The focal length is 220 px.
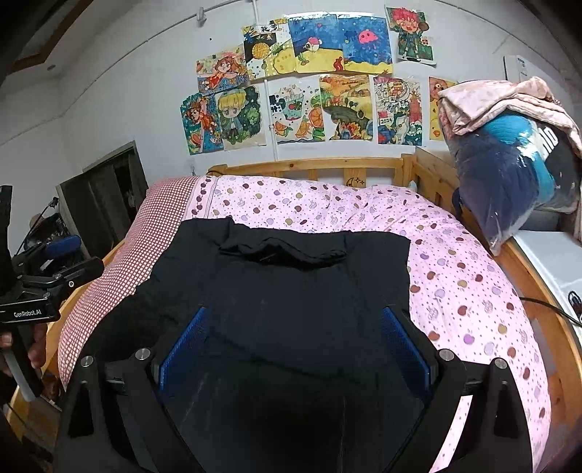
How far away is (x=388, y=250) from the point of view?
0.397 m

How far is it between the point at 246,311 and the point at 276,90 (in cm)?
110.9

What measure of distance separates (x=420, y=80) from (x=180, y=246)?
1.287 metres

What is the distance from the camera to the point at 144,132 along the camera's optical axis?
1.137m

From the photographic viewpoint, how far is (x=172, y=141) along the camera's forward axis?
3.836ft

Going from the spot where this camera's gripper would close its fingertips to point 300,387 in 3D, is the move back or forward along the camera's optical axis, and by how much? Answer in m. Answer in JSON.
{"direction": "forward", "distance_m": 0.092}

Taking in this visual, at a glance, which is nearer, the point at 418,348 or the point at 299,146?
the point at 418,348

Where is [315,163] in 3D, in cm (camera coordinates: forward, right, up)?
(109.7, 11.6, 42.1)

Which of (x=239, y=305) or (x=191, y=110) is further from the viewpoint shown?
(x=191, y=110)

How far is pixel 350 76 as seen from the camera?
2.789 feet

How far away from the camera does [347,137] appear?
3.426 feet

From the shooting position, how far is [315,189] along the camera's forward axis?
25.36 inches

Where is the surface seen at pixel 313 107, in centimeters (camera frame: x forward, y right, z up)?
(98.0, 10.1, 70.1)

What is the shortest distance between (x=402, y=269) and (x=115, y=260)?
669 mm

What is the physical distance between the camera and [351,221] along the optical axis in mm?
557

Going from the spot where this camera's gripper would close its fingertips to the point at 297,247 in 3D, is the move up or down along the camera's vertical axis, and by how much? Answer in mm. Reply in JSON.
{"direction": "up", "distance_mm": 34}

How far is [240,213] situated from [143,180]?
1.304 metres

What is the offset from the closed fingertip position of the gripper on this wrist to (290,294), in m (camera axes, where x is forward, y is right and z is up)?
(0.191, -0.005, -0.034)

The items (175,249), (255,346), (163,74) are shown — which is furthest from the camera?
(163,74)

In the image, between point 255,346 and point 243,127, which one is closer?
point 255,346

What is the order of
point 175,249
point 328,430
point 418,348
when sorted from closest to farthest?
1. point 418,348
2. point 328,430
3. point 175,249

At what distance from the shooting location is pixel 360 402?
0.195 m

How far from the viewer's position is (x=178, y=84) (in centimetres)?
94.4

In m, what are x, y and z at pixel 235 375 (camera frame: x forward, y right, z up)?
(0.240, -0.071, -0.162)

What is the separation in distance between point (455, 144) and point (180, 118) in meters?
1.383

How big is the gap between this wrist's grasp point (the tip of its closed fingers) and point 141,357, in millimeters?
89

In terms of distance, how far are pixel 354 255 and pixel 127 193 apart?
1.998 meters
